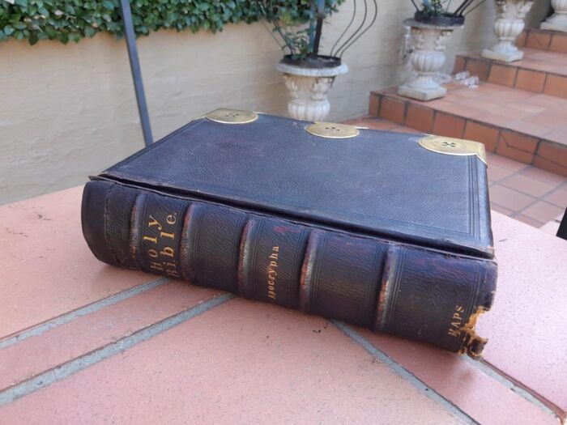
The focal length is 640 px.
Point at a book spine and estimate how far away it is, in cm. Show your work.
Location: (292, 265)
Endpoints: (82, 213), (487, 307)
Apparent size = sqrt((487 - 82)^2 + (307 - 213)^2) = 416 px
Physical size ≈ 31.9 cm
Depth = focal length * physical size / apparent size = 640 * 31.9 / 416 = 49.1 cm
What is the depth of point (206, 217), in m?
0.50
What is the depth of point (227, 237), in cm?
49.9
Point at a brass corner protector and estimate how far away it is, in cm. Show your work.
Location: (454, 146)
Endpoints: (419, 141), (485, 152)
Apparent size = sqrt((485 - 419)^2 + (152 - 141)^2) = 67 px
Physical size ≈ 6.4 cm
Depth = focal length * physical size / apparent size = 640 * 6.4 / 67 = 61.1 cm
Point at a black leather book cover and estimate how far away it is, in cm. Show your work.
Location: (309, 220)
Endpoints: (88, 184), (490, 249)
Apparent size = sqrt((490 - 88)^2 + (249 - 184)^2) = 407 px
Physical size ≈ 32.5 cm
Depth = focal length * physical size / apparent size = 640 * 32.5 / 407 = 51.1 cm
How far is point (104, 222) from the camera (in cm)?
52.4
